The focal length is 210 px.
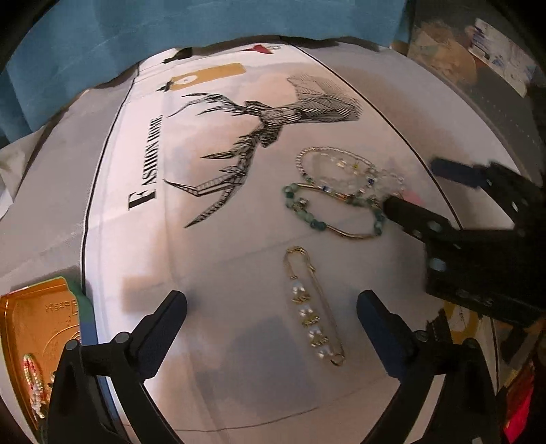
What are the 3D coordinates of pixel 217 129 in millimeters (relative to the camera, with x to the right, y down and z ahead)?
(-50, -95, 174)

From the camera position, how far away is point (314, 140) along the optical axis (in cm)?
16.7

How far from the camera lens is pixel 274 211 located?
5.42 inches

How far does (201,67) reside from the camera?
0.25 m

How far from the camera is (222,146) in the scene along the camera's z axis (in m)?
0.16

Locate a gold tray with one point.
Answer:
(31, 342)

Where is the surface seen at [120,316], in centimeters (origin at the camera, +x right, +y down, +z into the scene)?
(-10.2, 5.7, 10.7)

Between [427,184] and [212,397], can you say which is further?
[427,184]

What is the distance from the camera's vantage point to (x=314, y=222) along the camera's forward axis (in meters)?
0.13

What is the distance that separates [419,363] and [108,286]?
181 mm

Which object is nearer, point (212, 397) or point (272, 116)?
point (212, 397)

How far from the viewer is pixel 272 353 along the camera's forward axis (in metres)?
0.10

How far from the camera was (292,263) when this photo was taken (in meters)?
0.12

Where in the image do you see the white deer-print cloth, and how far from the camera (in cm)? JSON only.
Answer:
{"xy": [205, 239], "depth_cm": 13.0}

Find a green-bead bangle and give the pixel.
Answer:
[328,212]

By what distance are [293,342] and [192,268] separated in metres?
0.07

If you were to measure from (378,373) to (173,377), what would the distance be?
12.4 cm

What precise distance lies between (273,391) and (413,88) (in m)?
0.45

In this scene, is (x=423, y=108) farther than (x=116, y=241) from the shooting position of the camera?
Yes

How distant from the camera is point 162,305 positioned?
9.2cm

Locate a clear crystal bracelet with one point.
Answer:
(341,167)
